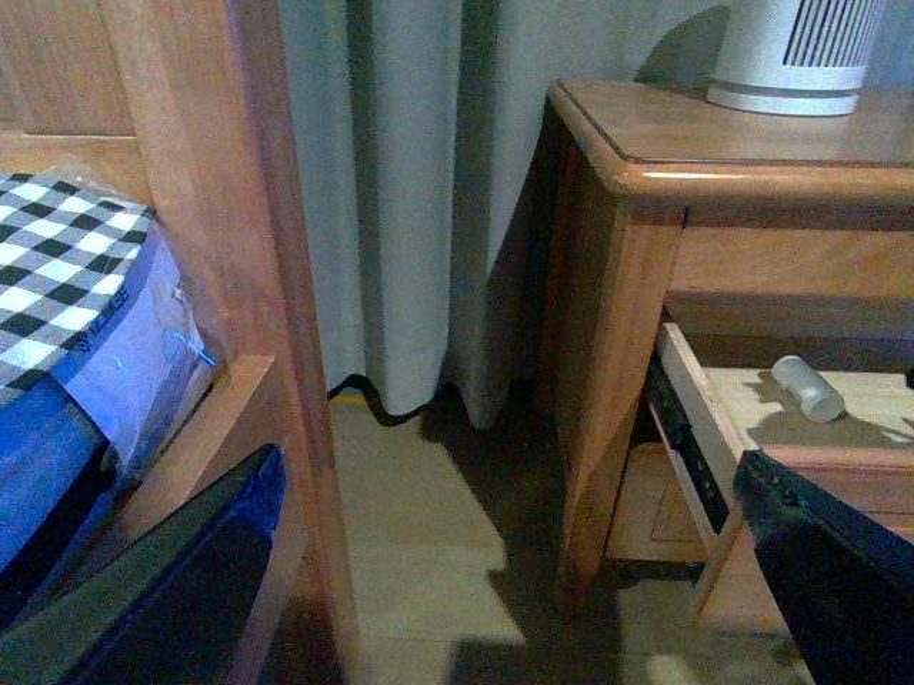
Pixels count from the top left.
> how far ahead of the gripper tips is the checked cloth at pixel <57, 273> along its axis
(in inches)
5.7 in ahead.
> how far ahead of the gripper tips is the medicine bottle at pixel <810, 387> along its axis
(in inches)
9.7 in ahead.
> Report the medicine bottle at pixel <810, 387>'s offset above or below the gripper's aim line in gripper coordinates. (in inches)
It's 5.8 in down.
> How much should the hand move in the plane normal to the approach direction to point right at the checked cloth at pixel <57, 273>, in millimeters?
It's 177 mm left and 22 mm down.
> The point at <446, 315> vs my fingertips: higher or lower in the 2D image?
The point at <446, 315> is higher in the 2D image.
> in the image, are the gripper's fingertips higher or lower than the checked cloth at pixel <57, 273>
The gripper's fingertips are lower in the image.
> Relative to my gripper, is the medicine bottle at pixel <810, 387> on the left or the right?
right
